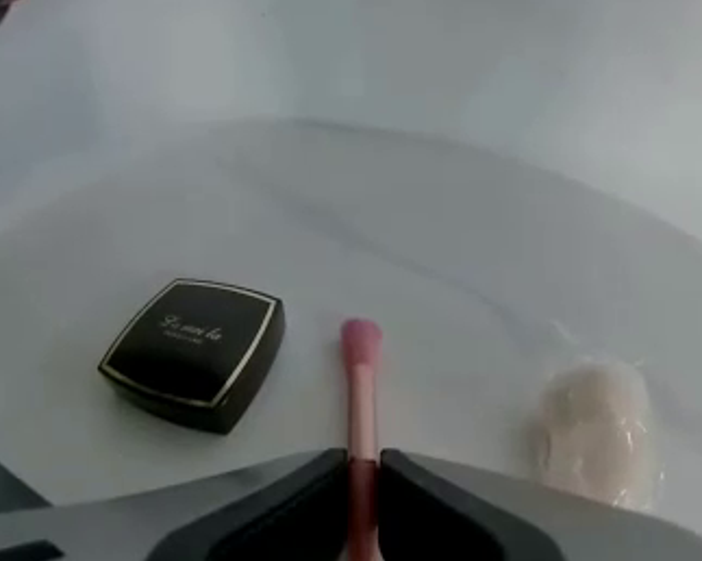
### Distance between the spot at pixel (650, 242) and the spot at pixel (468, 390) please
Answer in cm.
Looks like 36 cm.

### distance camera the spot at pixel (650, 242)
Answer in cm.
That's 33 cm.

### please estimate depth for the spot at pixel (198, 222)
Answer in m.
Depth: 0.29 m.

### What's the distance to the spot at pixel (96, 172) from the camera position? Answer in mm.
Its depth is about 390 mm.

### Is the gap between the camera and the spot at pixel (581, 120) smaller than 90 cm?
yes

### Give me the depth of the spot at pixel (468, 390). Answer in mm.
Approximately 181 mm.

